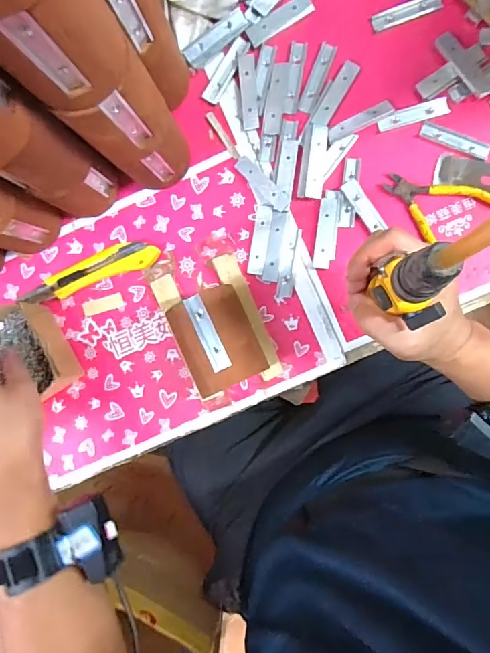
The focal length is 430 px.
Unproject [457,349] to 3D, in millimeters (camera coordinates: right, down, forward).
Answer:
(180, 20, 356)

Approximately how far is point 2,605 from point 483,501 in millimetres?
400

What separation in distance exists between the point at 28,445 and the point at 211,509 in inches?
9.24

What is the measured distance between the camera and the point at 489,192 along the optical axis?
468mm

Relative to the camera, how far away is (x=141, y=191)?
52.5 centimetres

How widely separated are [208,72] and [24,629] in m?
0.569

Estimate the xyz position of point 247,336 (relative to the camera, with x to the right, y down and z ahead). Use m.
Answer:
(0.003, 0.010, 0.444)

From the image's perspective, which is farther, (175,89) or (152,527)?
(152,527)

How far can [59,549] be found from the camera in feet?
1.217

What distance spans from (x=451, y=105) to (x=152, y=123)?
328 mm

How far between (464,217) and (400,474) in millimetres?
292

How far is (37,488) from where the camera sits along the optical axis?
390 mm

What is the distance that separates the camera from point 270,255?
49.8cm

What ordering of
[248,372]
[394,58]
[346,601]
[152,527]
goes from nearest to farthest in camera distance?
[346,601]
[248,372]
[394,58]
[152,527]

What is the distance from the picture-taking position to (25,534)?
376 mm

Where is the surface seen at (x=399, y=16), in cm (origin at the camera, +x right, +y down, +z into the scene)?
(17.3, -34.7, 48.0)

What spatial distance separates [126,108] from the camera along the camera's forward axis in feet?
1.145

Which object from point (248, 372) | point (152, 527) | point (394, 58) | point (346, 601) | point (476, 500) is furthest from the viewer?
point (152, 527)

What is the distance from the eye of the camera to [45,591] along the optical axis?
1.178ft

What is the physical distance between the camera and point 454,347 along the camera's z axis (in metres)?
0.354

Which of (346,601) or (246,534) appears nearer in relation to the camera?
(346,601)

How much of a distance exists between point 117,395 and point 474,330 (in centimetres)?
39.3

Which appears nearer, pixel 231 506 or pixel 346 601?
pixel 346 601
